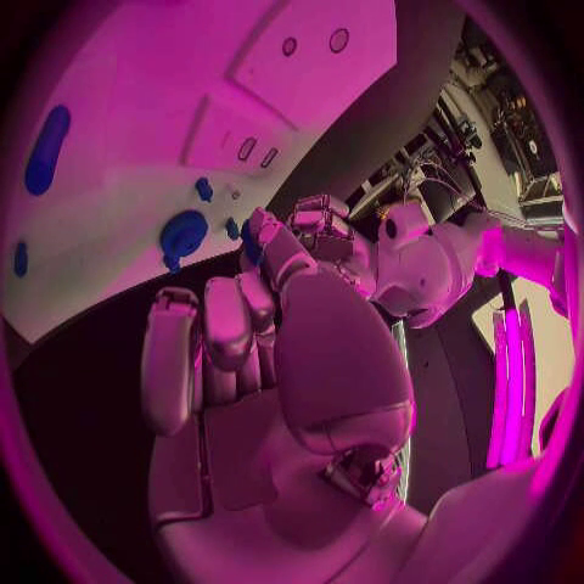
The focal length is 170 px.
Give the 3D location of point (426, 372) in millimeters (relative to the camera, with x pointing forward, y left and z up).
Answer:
(1475, -1679, -792)

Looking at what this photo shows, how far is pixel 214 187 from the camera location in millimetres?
163

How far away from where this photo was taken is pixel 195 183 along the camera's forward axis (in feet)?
0.45

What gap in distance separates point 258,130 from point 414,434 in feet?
6.81

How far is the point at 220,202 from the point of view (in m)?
0.19

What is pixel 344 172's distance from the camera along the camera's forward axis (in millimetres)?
352

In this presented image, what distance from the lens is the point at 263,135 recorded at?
136 mm

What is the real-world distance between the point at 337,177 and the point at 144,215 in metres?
0.39

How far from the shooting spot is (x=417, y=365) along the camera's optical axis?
164.6 centimetres

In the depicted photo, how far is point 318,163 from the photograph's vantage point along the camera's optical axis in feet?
0.84

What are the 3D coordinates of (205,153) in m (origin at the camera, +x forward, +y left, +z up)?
(0.112, 0.070, 0.094)

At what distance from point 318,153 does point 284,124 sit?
109mm

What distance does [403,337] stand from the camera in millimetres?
2161

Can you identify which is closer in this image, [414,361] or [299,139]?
[299,139]

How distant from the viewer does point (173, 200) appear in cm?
13.4

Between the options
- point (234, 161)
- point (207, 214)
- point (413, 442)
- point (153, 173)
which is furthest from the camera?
point (413, 442)

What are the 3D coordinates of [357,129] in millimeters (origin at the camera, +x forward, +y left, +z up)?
(217, -120, 223)

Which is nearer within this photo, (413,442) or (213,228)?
(213,228)

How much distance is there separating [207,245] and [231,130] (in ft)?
0.56

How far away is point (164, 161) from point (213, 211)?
10.0cm

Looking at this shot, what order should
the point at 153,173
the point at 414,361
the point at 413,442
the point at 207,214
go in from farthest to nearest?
1. the point at 414,361
2. the point at 413,442
3. the point at 207,214
4. the point at 153,173

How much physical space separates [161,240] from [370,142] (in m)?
0.41

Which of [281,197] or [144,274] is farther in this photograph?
[281,197]
